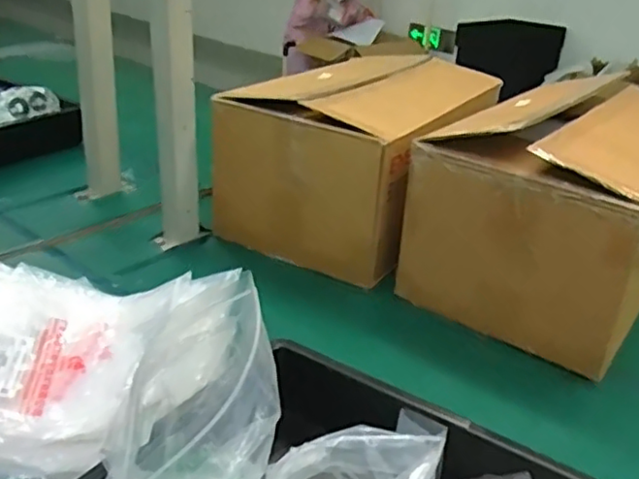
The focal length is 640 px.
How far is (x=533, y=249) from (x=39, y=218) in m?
0.81

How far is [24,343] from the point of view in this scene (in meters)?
0.68

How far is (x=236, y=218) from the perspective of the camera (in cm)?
102.5

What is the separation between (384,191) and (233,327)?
44.7 centimetres

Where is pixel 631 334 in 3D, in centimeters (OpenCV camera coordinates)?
(42.0, 12.7, 84.0)

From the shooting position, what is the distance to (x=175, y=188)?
1.00 m

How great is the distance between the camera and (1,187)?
47.11 inches

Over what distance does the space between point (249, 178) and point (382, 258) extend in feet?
0.78

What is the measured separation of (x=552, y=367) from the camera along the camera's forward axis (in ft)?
2.62

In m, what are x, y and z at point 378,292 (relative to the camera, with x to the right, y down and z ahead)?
(0.086, 0.077, 0.928)

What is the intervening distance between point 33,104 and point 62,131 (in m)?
0.07

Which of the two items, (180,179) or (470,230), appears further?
(180,179)

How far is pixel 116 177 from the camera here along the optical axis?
1.12 m

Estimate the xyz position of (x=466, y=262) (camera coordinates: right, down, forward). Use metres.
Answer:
(0.188, 0.029, 0.808)

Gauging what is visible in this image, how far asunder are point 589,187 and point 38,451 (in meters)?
0.61

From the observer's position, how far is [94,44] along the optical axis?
0.99m

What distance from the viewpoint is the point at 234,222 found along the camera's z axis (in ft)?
3.38

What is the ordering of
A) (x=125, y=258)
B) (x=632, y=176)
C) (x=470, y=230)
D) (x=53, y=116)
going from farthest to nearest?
(x=53, y=116)
(x=125, y=258)
(x=470, y=230)
(x=632, y=176)

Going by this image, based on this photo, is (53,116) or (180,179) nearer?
(180,179)

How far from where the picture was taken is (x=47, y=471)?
57.9 cm

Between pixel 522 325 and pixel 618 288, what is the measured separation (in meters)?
0.13

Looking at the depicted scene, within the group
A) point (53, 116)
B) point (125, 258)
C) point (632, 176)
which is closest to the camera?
point (632, 176)

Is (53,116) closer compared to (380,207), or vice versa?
(380,207)
